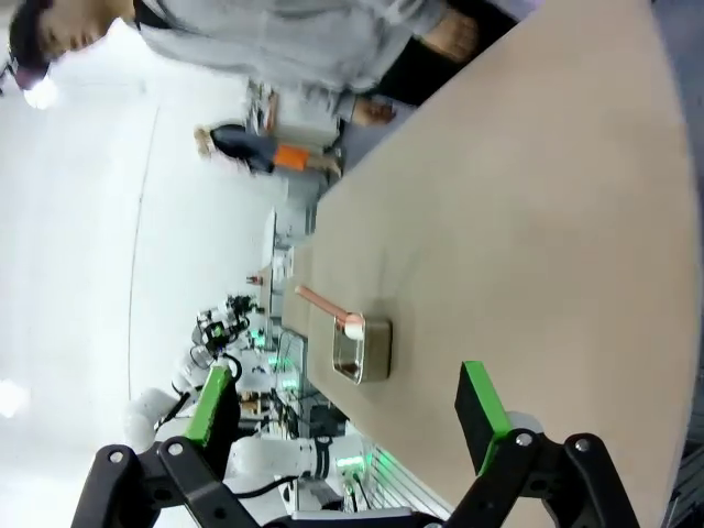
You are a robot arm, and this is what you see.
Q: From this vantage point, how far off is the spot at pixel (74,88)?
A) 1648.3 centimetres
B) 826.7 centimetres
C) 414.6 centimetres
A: C
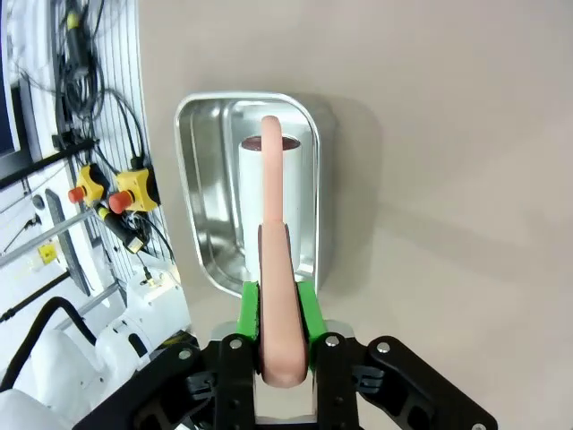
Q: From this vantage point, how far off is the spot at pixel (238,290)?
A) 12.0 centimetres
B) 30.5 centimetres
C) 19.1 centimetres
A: B
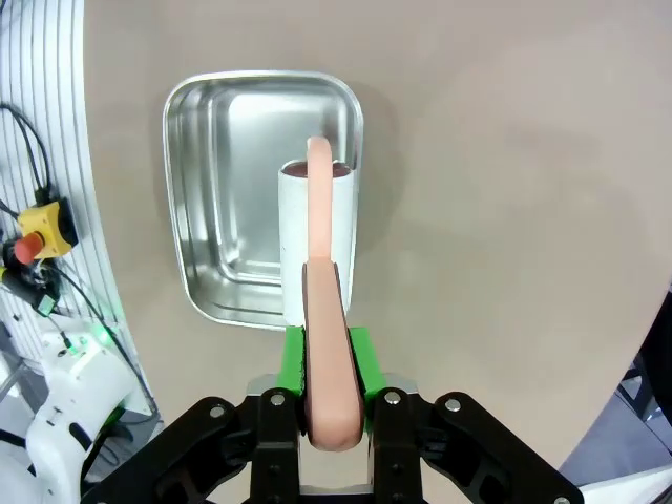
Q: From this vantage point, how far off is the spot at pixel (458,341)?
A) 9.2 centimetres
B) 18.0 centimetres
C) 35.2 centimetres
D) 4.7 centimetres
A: C
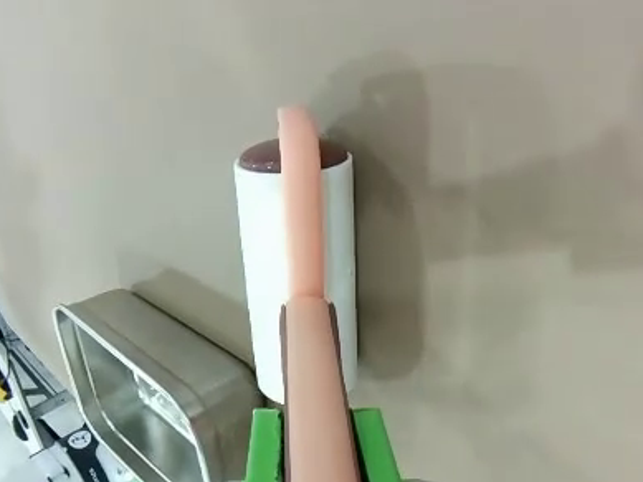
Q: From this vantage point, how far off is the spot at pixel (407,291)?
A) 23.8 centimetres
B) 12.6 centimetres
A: A
